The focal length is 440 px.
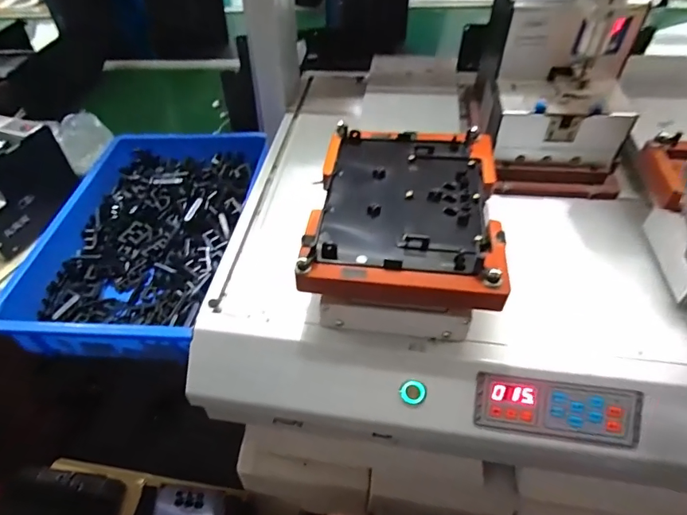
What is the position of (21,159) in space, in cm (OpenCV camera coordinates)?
(-50.0, -15.0, 65.5)

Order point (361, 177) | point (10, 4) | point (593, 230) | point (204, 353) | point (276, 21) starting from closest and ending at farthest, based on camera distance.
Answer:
1. point (204, 353)
2. point (361, 177)
3. point (593, 230)
4. point (276, 21)
5. point (10, 4)

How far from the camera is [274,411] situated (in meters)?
0.39

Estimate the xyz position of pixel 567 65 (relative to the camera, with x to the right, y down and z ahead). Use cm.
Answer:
(23.1, -19.7, 51.6)

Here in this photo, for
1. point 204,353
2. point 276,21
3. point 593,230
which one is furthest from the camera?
point 276,21

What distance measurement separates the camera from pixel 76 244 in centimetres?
63.8

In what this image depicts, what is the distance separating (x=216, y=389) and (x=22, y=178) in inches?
21.18

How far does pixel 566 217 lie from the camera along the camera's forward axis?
1.627 feet

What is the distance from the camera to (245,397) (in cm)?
37.9

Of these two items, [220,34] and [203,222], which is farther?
[220,34]

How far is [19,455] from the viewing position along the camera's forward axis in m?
1.23

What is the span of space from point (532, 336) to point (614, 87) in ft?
1.00

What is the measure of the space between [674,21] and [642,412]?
1436 millimetres

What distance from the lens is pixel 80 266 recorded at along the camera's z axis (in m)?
0.60

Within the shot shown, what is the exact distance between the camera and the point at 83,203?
65.6cm

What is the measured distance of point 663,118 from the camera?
22.45 inches

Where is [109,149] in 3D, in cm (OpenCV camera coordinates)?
(-40.9, -18.6, 75.3)

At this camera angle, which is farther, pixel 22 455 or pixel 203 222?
pixel 22 455

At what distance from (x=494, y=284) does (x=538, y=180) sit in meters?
0.23

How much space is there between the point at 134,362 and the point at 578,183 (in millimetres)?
1360

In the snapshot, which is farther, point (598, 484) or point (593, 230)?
point (598, 484)

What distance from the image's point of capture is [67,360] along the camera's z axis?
4.122 ft

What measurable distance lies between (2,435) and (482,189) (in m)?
1.51
